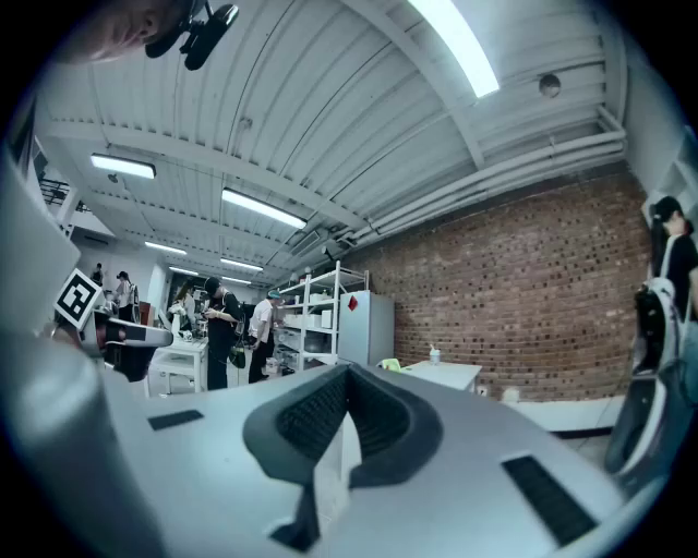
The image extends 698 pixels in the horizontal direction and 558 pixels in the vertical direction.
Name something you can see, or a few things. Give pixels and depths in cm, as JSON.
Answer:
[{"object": "table", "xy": [444, 374], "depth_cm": 111.1}]

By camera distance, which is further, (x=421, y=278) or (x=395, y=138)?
(x=421, y=278)

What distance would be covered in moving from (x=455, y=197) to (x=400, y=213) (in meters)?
0.69

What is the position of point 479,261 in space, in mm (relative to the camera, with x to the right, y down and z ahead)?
(1415, -227, 1551)

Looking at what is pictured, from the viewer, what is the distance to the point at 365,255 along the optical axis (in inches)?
116.75

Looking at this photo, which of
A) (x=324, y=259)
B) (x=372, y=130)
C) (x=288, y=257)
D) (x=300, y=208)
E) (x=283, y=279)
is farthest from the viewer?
(x=283, y=279)

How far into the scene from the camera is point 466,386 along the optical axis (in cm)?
81.4

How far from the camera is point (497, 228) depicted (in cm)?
142.5

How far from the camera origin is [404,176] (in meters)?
1.84

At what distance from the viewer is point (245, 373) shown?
8.601 ft

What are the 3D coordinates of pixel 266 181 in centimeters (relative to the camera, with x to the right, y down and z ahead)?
(-106.6, -127.1, 178.0)

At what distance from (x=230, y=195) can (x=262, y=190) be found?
56.0 centimetres

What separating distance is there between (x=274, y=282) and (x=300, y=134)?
485.0 cm

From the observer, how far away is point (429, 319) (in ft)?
6.14

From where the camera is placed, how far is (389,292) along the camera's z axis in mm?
2402

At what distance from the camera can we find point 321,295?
269.4cm

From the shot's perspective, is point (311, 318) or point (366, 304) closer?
point (366, 304)

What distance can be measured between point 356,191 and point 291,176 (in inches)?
35.66
